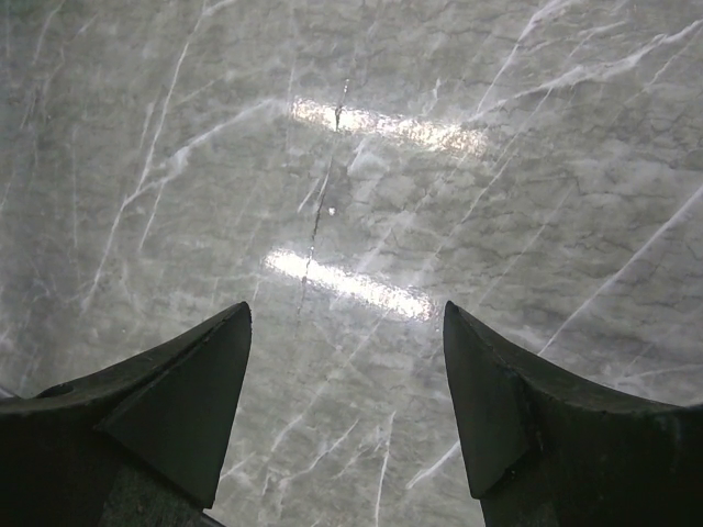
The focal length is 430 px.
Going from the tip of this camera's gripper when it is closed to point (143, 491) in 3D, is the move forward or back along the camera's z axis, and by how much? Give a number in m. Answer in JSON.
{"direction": "back", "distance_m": 0.072}

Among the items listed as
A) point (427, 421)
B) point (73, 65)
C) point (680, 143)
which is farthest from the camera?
point (73, 65)

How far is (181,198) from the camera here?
302 mm

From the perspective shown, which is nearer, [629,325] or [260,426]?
[629,325]

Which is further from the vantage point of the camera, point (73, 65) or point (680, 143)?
point (73, 65)

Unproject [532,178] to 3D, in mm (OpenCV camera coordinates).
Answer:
(86, -41, 214)

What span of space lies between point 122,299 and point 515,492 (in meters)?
0.338

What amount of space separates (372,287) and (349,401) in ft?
0.247

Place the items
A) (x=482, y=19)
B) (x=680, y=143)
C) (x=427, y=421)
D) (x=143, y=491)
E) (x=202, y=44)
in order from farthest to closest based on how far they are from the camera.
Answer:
(x=202, y=44) → (x=427, y=421) → (x=482, y=19) → (x=680, y=143) → (x=143, y=491)

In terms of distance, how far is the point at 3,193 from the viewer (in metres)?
0.381

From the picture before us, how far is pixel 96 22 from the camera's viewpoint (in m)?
0.314

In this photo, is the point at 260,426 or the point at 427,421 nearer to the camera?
the point at 427,421

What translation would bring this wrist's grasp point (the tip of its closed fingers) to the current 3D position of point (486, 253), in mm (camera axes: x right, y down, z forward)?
(71, -23, 78)

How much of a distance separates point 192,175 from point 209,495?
234mm

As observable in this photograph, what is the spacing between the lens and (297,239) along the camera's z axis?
0.270 m

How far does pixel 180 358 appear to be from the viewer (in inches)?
3.76

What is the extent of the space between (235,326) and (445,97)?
6.45 inches

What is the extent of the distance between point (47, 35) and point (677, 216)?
0.441 m

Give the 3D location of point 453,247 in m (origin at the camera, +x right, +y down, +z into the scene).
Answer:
(0.050, -0.008, 0.234)

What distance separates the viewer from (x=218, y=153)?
286 mm

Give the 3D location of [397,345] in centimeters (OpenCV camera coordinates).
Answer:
(2.1, 4.9, 25.3)

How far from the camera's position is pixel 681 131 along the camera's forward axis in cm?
18.9

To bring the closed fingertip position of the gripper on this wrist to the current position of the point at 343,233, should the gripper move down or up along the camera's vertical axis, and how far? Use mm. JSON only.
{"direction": "up", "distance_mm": 35}

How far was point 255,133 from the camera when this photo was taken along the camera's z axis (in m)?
0.273

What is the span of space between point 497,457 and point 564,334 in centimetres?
14.9

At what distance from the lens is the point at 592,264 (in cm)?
20.9

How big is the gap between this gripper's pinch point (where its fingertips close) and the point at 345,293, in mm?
113
